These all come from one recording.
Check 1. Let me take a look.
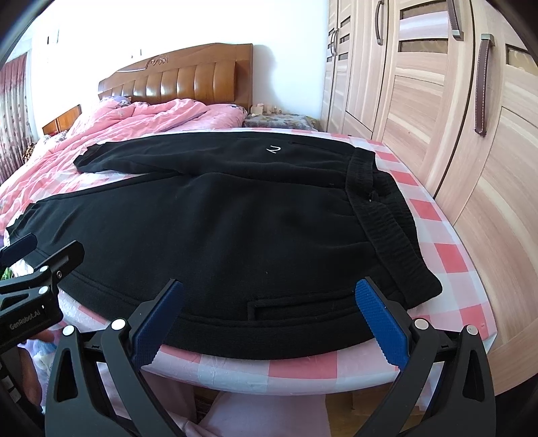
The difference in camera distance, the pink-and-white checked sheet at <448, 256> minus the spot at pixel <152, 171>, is -5.0 in.
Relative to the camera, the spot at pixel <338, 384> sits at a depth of 5.1 in.
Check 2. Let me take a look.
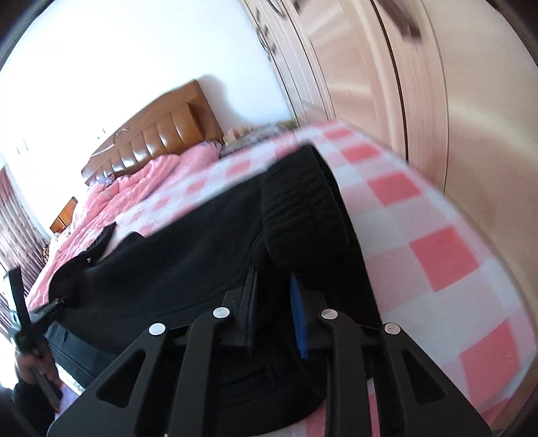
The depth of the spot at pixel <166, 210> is 16.1 in.
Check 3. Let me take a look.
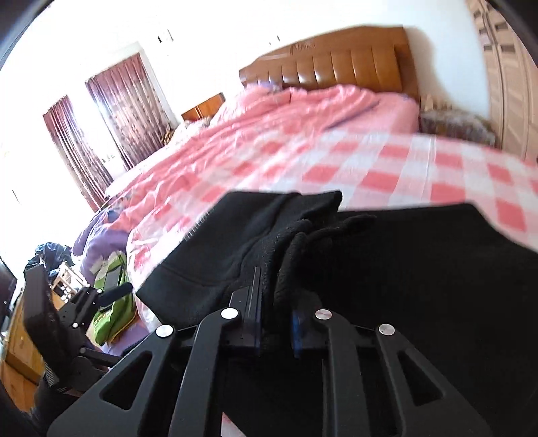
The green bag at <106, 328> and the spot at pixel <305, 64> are 78.8 in apart.
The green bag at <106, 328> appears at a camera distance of 12.6 in.
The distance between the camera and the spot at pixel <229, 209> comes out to 10.2 in.
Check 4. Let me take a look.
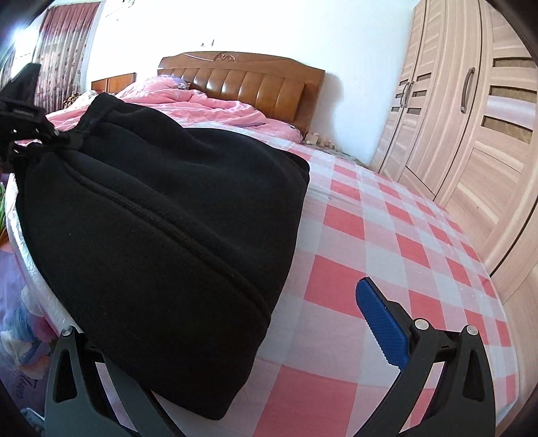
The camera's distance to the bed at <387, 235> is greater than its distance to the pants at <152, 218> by 6.9 in.
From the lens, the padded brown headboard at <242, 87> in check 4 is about 57.8 in away.
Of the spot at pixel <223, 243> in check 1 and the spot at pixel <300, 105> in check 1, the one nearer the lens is the spot at pixel <223, 243> in check 1.
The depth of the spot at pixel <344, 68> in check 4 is 50.3 in.
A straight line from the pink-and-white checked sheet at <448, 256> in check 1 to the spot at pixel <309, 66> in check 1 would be 69.0 in long.
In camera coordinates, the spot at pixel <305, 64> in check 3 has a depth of 53.5 in.
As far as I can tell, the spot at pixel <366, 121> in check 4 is 57.5 in from the camera.
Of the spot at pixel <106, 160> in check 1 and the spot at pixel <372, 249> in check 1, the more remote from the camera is the spot at pixel <106, 160> in check 1.
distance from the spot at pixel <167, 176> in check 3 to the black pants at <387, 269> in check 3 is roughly 35.6 in
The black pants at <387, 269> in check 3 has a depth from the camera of 5.9 in.
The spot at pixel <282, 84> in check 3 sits 63.5 in from the camera.
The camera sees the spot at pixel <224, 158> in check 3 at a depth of 22.6 in.
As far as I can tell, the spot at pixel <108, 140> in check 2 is 59.2 in from the camera.
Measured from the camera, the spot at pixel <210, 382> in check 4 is 2.5 in away.
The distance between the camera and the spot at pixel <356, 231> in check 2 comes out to 7.3 in.
